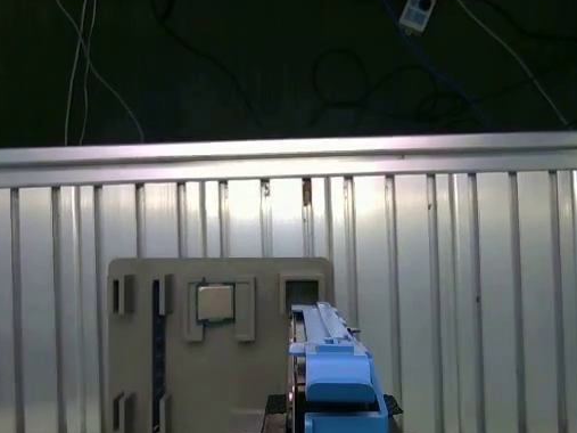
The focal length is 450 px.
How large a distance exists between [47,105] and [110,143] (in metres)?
0.214

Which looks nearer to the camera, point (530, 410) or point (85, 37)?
point (530, 410)

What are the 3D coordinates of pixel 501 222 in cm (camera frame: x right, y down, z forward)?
(20.7, 0.6, 43.3)

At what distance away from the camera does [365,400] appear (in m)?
0.116

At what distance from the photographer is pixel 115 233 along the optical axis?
0.435 metres

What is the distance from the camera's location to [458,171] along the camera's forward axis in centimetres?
43.7

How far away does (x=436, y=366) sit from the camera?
422mm

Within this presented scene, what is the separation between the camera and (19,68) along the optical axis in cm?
132.2

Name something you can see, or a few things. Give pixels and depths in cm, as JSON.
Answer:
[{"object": "ribbed worktop", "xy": [507, 307], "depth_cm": 42.6}]

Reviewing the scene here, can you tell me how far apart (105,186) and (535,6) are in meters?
1.384

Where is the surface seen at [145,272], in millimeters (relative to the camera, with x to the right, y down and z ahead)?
(-134, 53, 422)

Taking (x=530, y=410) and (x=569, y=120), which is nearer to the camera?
(x=530, y=410)

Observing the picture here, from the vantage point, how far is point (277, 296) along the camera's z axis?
418 millimetres

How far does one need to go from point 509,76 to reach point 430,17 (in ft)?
0.931

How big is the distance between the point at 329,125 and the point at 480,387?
97.4 cm

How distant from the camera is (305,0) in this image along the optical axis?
1.316 m

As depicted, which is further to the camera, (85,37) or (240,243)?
(85,37)

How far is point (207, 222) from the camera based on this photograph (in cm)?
43.4
